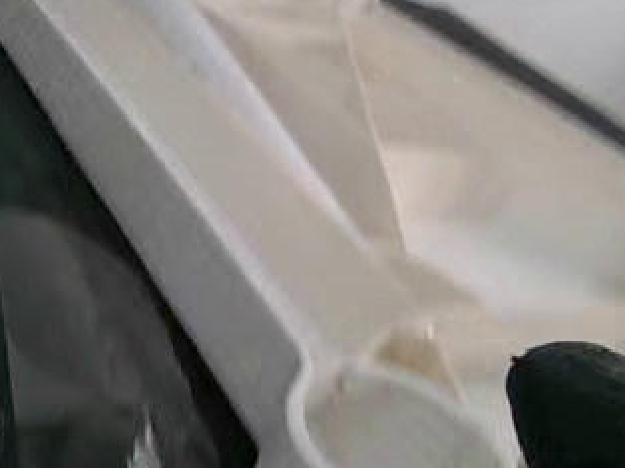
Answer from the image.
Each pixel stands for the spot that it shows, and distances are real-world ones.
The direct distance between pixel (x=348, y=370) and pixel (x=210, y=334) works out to 5 cm.
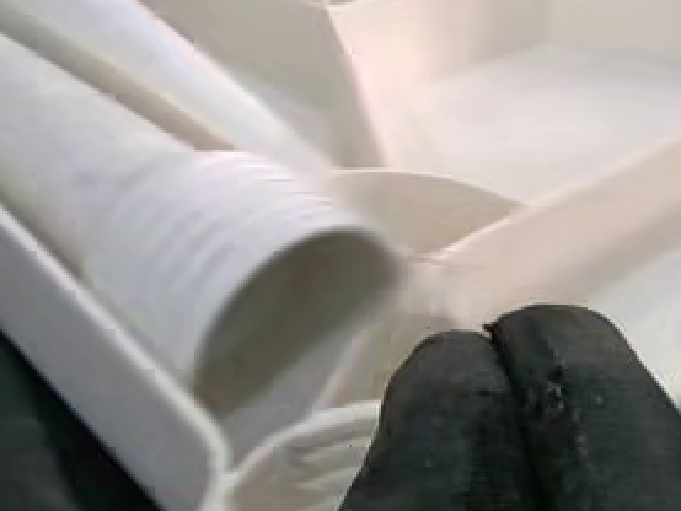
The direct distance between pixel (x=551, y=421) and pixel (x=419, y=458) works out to 1 cm.
